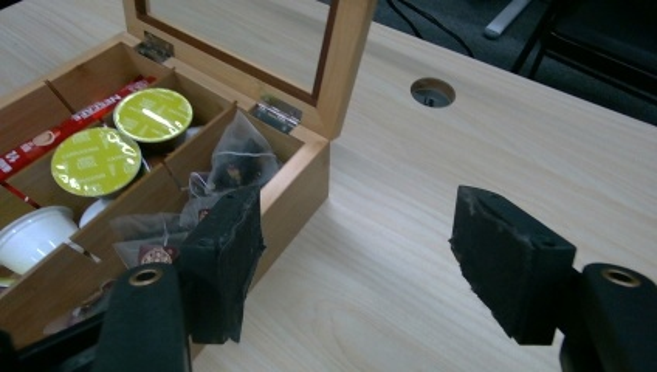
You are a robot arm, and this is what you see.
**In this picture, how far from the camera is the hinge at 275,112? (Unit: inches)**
Around 9.9 in.

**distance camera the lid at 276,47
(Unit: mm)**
416 mm, roughly.

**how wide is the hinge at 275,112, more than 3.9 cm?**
No.

